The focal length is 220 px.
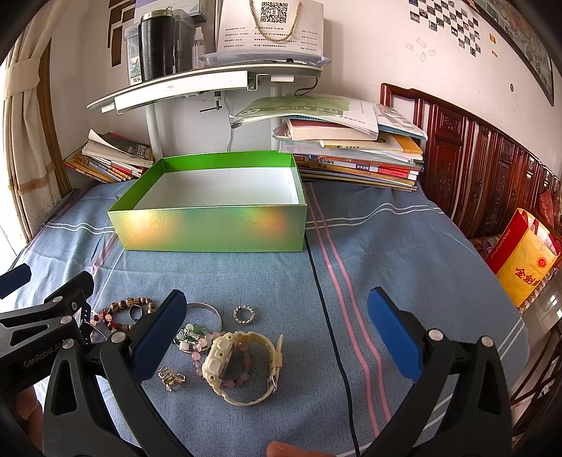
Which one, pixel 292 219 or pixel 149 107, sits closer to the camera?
pixel 292 219

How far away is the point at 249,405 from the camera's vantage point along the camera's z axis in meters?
0.133

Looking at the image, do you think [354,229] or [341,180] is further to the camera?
[341,180]

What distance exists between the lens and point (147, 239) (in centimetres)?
26.2

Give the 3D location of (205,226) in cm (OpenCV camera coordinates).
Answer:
(-8.8, -0.2, 25.2)

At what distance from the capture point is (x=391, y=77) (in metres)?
0.479

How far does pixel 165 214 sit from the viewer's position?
0.780ft

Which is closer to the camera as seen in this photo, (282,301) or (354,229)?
(282,301)

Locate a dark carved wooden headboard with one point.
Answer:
[474,168]

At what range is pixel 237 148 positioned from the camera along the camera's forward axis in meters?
0.612

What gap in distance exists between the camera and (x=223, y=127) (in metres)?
0.568

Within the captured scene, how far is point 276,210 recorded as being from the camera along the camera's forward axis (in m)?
0.241

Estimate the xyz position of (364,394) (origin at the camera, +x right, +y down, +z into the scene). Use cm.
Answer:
(7.5, 14.4, 13.5)

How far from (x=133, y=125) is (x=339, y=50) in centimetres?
65.9

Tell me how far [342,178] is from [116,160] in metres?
0.552

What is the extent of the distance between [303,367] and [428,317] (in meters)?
0.156

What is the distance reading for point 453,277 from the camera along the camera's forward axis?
0.766ft

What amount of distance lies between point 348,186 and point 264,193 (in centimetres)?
17.0
